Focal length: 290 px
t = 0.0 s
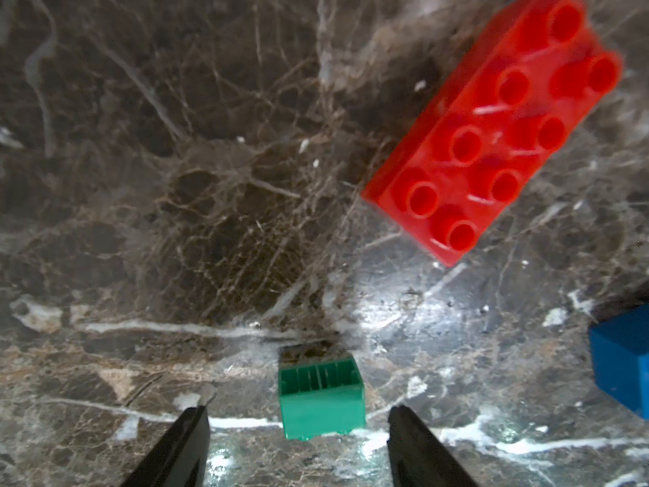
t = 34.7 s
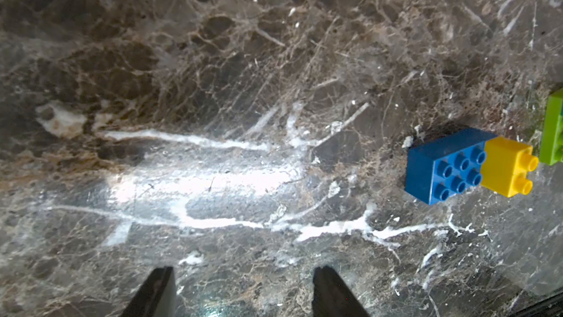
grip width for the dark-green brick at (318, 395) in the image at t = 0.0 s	3.1 cm
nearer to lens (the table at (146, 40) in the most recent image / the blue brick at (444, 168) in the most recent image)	The table
